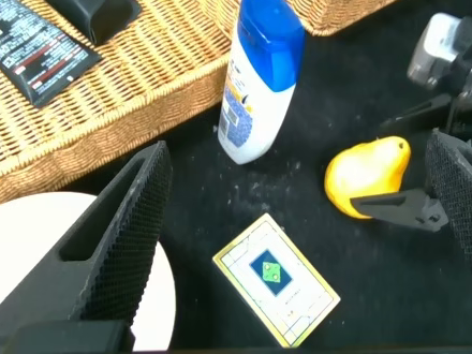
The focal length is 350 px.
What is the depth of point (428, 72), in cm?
20.5
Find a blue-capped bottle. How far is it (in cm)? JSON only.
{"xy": [266, 55], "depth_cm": 20.5}
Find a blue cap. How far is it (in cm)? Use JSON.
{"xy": [270, 28], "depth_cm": 19.9}
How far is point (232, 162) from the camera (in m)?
0.340
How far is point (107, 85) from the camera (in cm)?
33.6
